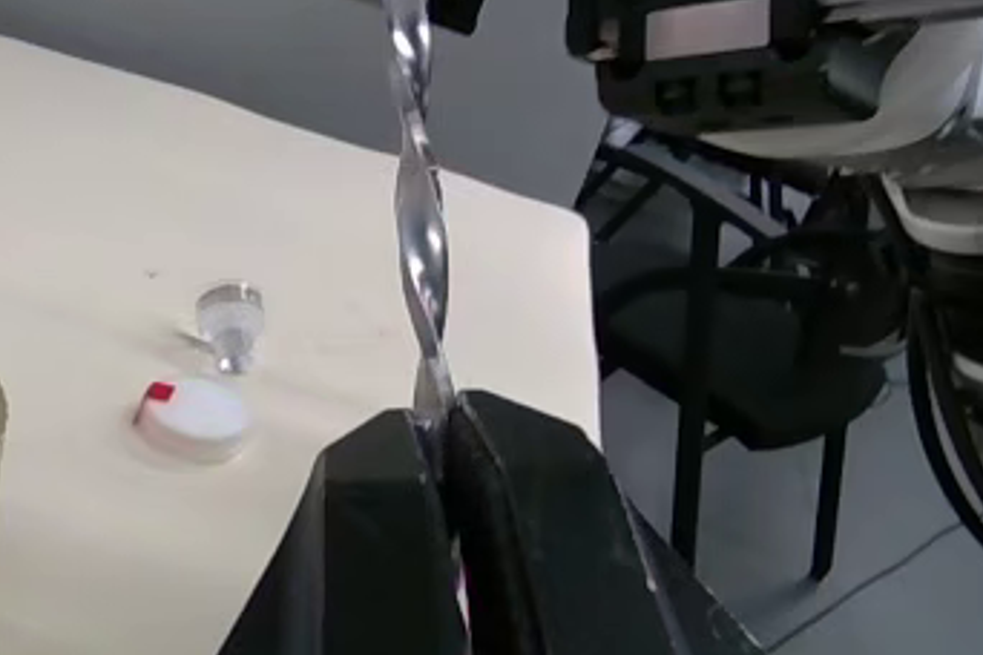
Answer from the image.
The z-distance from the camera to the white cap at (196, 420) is 16 inches.
